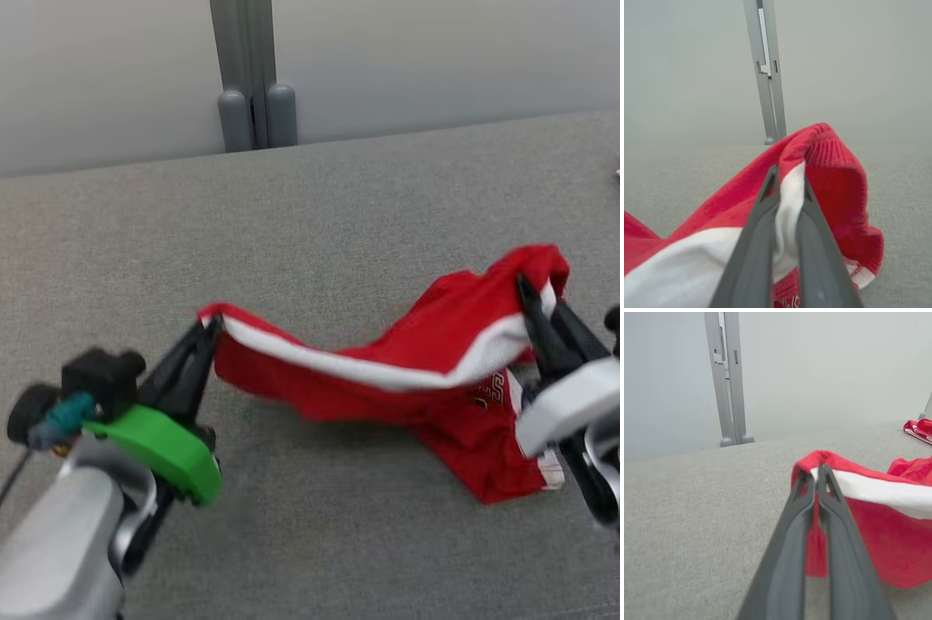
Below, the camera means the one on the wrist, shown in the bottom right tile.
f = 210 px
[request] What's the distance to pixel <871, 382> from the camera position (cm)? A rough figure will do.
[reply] 79 cm
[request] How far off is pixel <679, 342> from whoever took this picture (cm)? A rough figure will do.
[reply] 54 cm
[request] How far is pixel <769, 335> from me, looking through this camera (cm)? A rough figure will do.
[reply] 59 cm
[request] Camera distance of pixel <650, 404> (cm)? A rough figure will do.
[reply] 59 cm
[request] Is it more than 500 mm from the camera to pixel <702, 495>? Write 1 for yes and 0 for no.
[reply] 0
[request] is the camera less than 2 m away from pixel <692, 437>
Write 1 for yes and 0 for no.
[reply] 1
